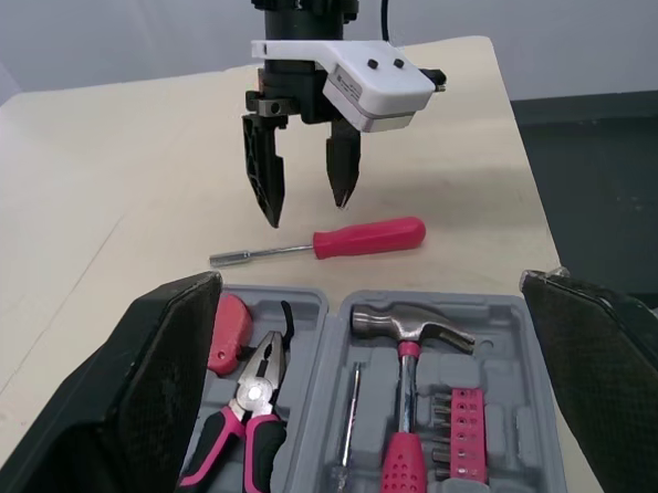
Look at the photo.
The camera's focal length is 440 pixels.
Between the surface at column 213, row 252 and the surface at column 329, row 252, the distance is 10.1 cm.
The distance between the lens and the surface at column 403, row 155 is 40.7 cm.
The distance from the camera to the surface at column 213, row 252 comes out to 36.4 cm.
A string stretched from the surface at column 597, row 453 to the surface at column 507, row 175 would measure 32.4 cm.
In camera coordinates, the surface at column 597, row 453 has a depth of 7.2 cm.
Comparing the surface at column 357, row 489 and the surface at column 507, row 175, the more distant object is the surface at column 507, row 175.
